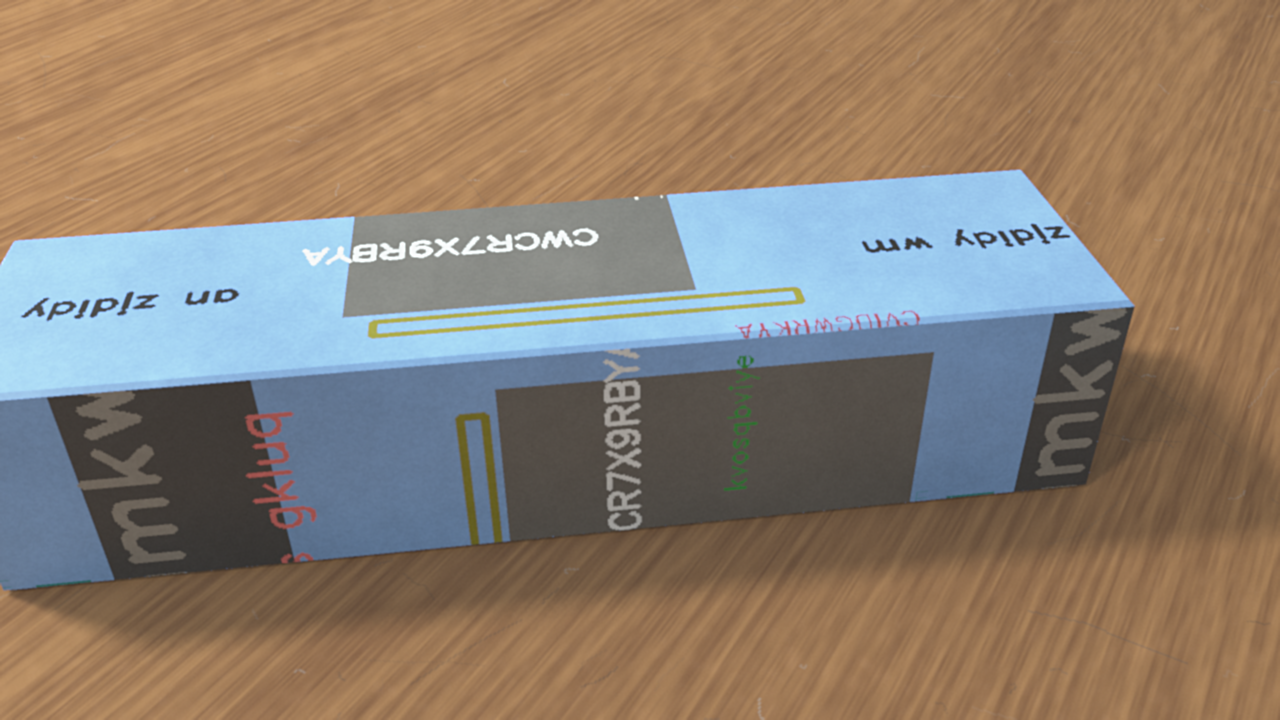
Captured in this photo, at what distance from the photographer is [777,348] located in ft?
0.61

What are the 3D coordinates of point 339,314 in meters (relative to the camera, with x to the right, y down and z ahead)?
(-0.047, -0.007, 0.190)

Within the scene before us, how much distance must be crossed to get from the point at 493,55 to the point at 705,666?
0.806 ft

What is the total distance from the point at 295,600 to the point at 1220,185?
0.24 meters

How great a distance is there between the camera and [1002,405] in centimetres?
20.0

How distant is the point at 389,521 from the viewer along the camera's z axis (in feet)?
0.65

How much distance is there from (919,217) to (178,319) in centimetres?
12.4

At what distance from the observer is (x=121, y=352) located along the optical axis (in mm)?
183

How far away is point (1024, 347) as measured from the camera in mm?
193

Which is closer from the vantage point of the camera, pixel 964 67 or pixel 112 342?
pixel 112 342

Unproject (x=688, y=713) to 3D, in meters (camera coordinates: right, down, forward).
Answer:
(0.007, 0.051, 0.176)

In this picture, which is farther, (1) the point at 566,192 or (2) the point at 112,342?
(1) the point at 566,192

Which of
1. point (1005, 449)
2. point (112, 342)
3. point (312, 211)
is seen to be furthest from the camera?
point (312, 211)

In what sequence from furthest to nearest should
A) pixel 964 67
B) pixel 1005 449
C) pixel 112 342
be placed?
pixel 964 67 > pixel 1005 449 > pixel 112 342

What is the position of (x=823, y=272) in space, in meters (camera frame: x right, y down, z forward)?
(0.030, -0.014, 0.199)

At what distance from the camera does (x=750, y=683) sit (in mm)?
180

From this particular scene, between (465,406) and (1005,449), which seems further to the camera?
(1005,449)

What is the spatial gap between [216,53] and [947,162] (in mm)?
226

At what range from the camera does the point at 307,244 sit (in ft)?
0.68

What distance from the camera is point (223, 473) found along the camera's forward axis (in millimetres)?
187

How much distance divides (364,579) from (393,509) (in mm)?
13

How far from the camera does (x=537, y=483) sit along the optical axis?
19.7cm

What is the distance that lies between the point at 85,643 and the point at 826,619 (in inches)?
4.50
